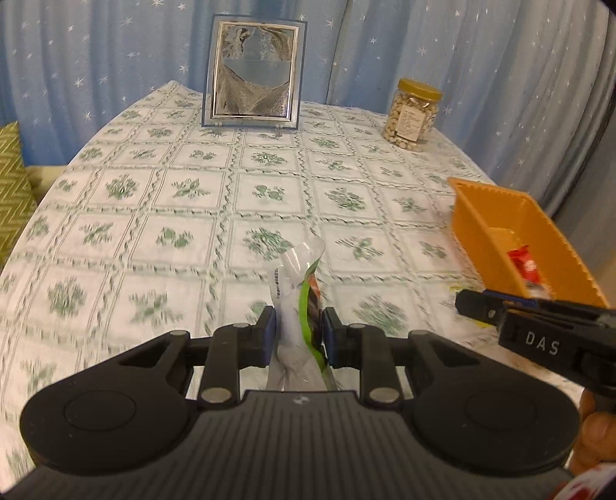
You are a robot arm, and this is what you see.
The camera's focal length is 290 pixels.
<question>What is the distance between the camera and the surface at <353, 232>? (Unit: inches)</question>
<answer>Approximately 13.2 in.</answer>
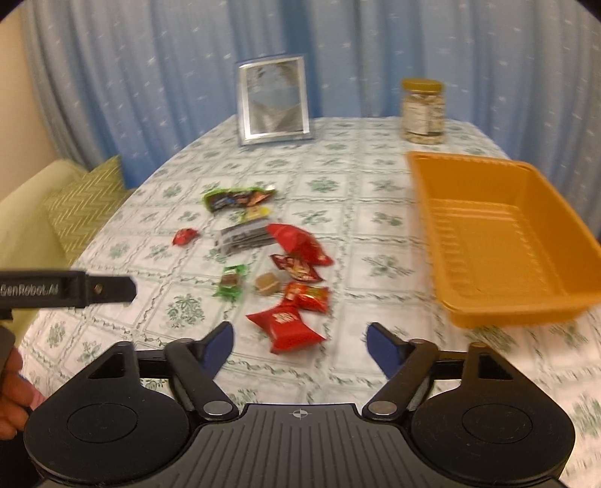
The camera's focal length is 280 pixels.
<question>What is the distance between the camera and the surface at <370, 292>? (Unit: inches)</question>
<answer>Approximately 10.5 in.</answer>
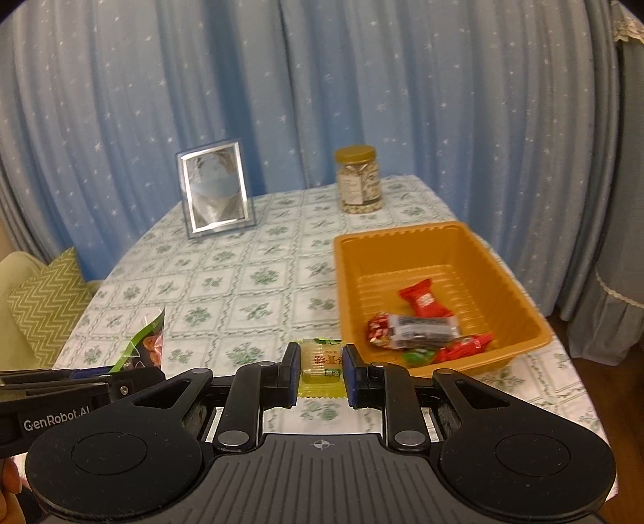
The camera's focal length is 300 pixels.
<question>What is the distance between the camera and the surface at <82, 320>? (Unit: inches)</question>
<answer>Approximately 19.2 in.</answer>
